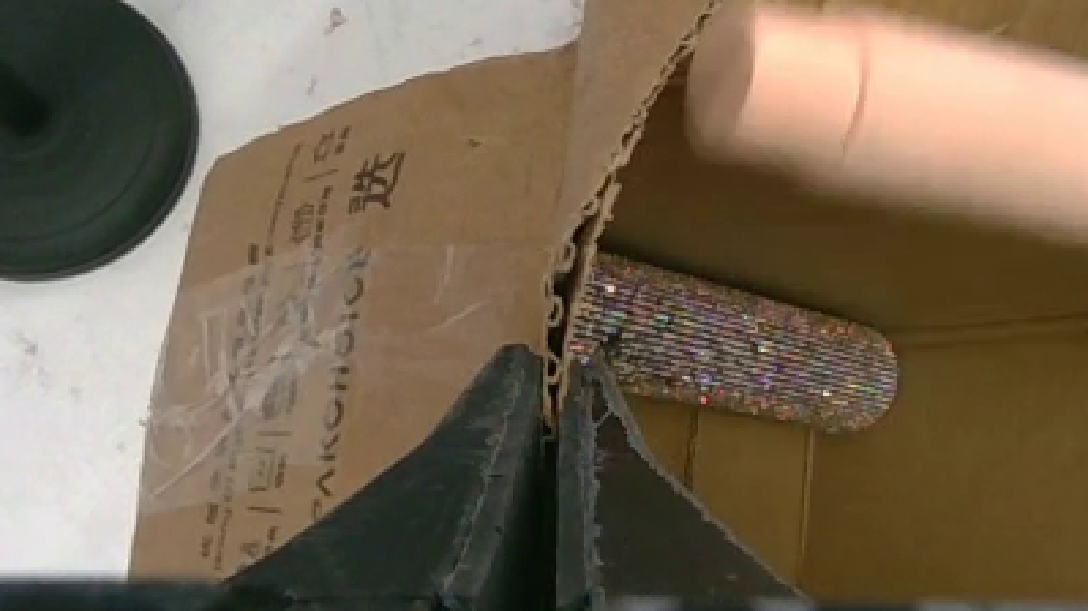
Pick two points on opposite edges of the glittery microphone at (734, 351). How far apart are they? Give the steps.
Actual size: about 3.6 cm
Endpoints: (720, 406), (750, 295)
Size in the image = sqrt((750 - 720)^2 + (406 - 295)^2) = 115 px
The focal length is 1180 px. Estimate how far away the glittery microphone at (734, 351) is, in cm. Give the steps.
Distance from the camera = focal length * actual size / size in the image = 1180 * 3.6 / 115 = 36.9 cm
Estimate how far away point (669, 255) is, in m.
0.354
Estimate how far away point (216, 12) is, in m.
0.445
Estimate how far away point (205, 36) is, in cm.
44.2
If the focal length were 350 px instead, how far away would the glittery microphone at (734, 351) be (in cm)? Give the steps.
Distance from the camera = focal length * actual size / size in the image = 350 * 3.6 / 115 = 11.0 cm
